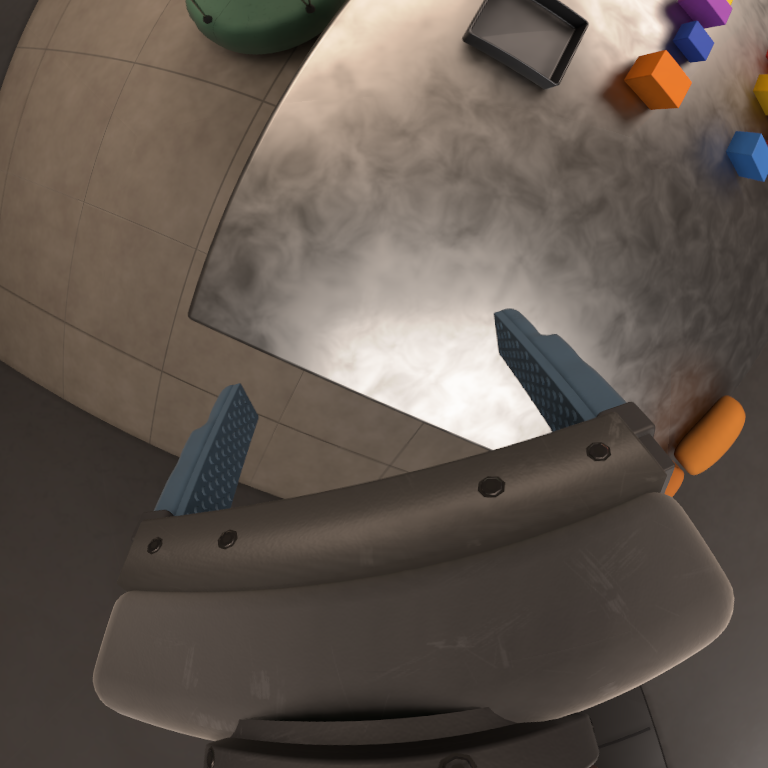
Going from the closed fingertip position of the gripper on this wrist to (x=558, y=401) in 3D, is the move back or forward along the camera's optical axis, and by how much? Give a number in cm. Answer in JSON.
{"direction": "back", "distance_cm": 5.8}

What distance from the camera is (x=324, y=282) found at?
0.47m

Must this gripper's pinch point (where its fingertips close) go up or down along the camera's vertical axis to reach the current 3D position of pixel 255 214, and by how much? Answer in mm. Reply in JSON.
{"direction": "up", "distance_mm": 209}

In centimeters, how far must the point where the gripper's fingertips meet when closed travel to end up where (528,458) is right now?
9.9

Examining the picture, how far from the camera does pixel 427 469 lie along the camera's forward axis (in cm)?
6.6

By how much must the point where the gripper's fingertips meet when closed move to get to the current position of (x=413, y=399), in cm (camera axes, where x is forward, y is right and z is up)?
(42.6, 5.3, -3.2)

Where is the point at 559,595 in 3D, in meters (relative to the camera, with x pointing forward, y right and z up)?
(0.038, 0.023, -0.028)

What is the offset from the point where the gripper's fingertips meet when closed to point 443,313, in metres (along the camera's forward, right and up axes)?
(0.352, 0.090, 0.092)

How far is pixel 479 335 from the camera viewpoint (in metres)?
0.53

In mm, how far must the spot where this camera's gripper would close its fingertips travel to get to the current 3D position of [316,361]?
391

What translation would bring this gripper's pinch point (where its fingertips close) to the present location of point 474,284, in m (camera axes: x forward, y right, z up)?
(0.331, 0.132, 0.131)

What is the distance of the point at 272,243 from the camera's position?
0.43m

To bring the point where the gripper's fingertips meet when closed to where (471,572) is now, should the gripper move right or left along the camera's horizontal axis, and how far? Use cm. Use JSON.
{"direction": "right", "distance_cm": 1.9}

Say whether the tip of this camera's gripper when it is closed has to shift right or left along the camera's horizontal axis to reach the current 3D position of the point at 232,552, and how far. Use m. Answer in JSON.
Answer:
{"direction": "left", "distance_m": 0.022}

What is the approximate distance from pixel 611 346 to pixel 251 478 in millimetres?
1777

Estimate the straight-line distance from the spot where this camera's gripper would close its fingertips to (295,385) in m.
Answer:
1.43

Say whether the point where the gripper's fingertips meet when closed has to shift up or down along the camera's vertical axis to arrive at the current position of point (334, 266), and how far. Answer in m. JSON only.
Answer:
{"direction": "up", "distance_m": 0.147}

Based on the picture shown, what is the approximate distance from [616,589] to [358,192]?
46.2 centimetres

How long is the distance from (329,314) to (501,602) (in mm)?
479

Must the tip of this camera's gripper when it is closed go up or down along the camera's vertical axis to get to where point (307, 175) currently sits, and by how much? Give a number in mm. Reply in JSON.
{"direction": "up", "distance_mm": 250}
